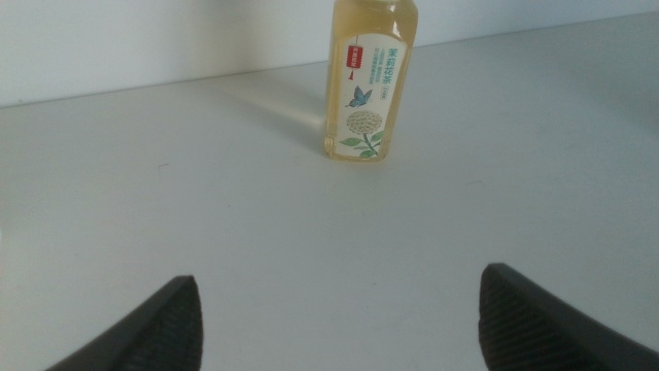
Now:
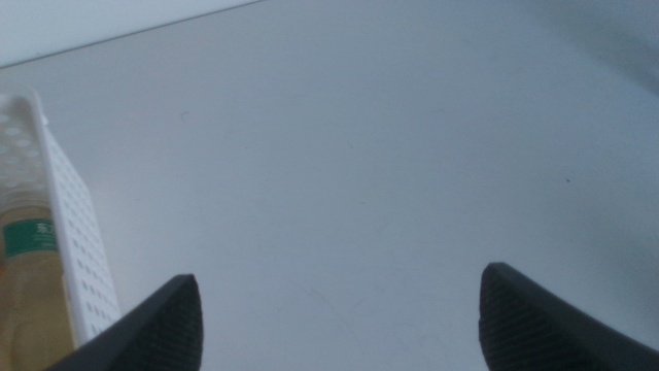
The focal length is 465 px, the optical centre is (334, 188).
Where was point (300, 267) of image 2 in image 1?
[269, 339]
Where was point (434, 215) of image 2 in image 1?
[464, 285]
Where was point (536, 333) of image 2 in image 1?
on the gripper
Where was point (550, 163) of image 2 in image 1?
[622, 232]
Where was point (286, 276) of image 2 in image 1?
[247, 351]
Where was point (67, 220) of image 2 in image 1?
out of view
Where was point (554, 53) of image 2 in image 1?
[609, 117]
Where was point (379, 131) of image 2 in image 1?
[393, 182]
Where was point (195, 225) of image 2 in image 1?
[138, 272]
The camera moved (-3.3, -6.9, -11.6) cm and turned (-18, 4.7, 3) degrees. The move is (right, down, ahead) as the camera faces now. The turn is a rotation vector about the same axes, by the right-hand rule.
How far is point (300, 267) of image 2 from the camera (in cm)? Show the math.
In image 1: (269, 339)
Lens distortion: small
With the camera's turn undone = (269, 339) rotated by (18, -4.7, -3) degrees = (238, 193)
Parallax in y = 193 - 267 = -74 px
Pixels from centre = 193 - 188 = 5 px
Depth = (focal length × move down - pixels from centre × move ahead) / parallax = (465 × (-6.9) - 5 × (-11.6)) / (-74) = (-3208.5 - (-58)) / (-74) = -3150.5 / (-74) = 42.6 cm
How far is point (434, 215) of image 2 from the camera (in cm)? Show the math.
In image 1: (464, 285)
Lens distortion: small
With the camera's turn undone = (464, 285) rotated by (18, -4.7, -3) degrees = (423, 131)
Parallax in y = 131 - 215 = -84 px
Pixels from centre = 131 - 188 = -57 px
Depth = (focal length × move down - pixels from centre × move ahead) / parallax = (465 × (-6.9) - (-57) × (-11.6)) / (-84) = (-3208.5 - 661.2) / (-84) = -3869.7 / (-84) = 46.1 cm
